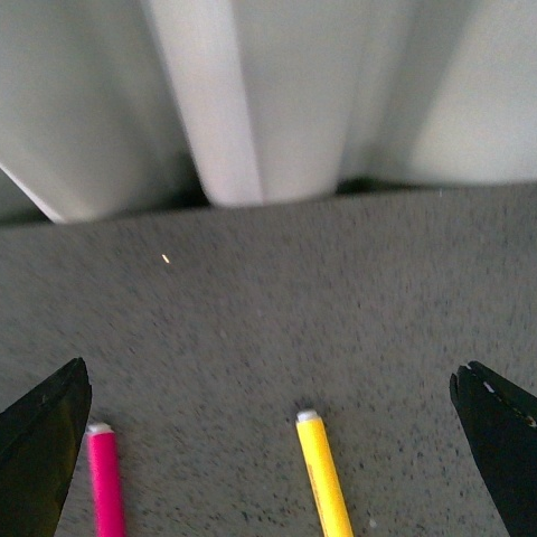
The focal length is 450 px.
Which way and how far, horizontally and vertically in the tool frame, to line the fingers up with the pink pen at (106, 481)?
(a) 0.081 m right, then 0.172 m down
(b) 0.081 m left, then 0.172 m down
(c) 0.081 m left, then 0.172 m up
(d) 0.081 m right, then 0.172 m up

(b) 0.081 m left, then 0.172 m down

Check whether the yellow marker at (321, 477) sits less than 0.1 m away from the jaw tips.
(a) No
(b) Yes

(a) No

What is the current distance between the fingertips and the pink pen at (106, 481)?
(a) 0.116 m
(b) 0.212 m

(b) 0.212 m

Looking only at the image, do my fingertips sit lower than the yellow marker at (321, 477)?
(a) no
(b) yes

(a) no

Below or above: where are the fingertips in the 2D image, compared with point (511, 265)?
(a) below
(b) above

(a) below

